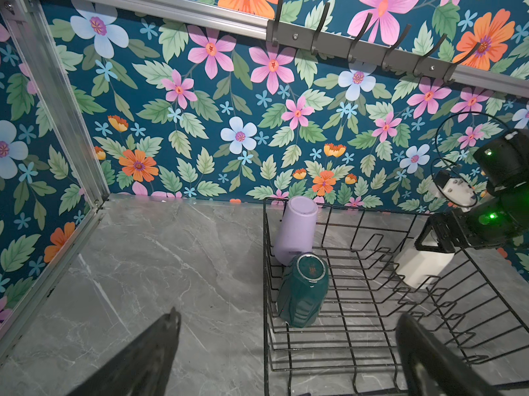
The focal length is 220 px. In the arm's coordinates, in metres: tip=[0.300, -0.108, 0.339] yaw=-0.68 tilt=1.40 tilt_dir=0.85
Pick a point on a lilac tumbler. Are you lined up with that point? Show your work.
Lilac tumbler: pixel (294, 240)
Going straight down, the gripper lands: below the picture
Error right in the picture ≈ 0.064 m
Error up in the picture ≈ 0.265 m
Picture right, in the arm's axes = (cos(yaw), sin(yaw)) = (cos(-0.68), sin(-0.68)) = (0.778, -0.629)
Picture up, in the arm's axes = (-sin(yaw), cos(yaw)) = (0.629, 0.778)
Move = error right × picture right + error up × picture up = 0.064 × (0.778, -0.629) + 0.265 × (0.629, 0.778) = (0.216, 0.166) m
Target = tip + move = (0.300, -0.108) + (0.216, 0.166) = (0.516, 0.058) m
Distance to move = √(0.216² + 0.166²) = 0.272 m
Lined up (within 0.02 m)? 0.272 ≥ 0.02, so no
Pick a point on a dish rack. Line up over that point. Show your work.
Dish rack: pixel (338, 356)
Going straight down, the gripper lands: below the picture
Error right in the picture ≈ 0.160 m
Error up in the picture ≈ 0.114 m
Picture right, in the arm's axes = (cos(yaw), sin(yaw)) = (cos(-0.68), sin(-0.68)) = (0.778, -0.629)
Picture up, in the arm's axes = (-sin(yaw), cos(yaw)) = (0.629, 0.778)
Move = error right × picture right + error up × picture up = 0.160 × (0.778, -0.629) + 0.114 × (0.629, 0.778) = (0.196, -0.012) m
Target = tip + move = (0.300, -0.108) + (0.196, -0.012) = (0.496, -0.120) m
Distance to move = √(0.196² + (-0.012)²) = 0.196 m
Lined up already (within 0.02 m)? 0.196 ≥ 0.02, so no
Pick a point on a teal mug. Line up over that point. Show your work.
Teal mug: pixel (305, 275)
Going straight down, the gripper lands: below the picture
Error right in the picture ≈ 0.068 m
Error up in the picture ≈ 0.161 m
Picture right, in the arm's axes = (cos(yaw), sin(yaw)) = (cos(-0.68), sin(-0.68)) = (0.778, -0.629)
Picture up, in the arm's axes = (-sin(yaw), cos(yaw)) = (0.629, 0.778)
Move = error right × picture right + error up × picture up = 0.068 × (0.778, -0.629) + 0.161 × (0.629, 0.778) = (0.154, 0.082) m
Target = tip + move = (0.300, -0.108) + (0.154, 0.082) = (0.454, -0.026) m
Distance to move = √(0.154² + 0.082²) = 0.174 m
Lined up already (within 0.02 m)? 0.174 ≥ 0.02, so no
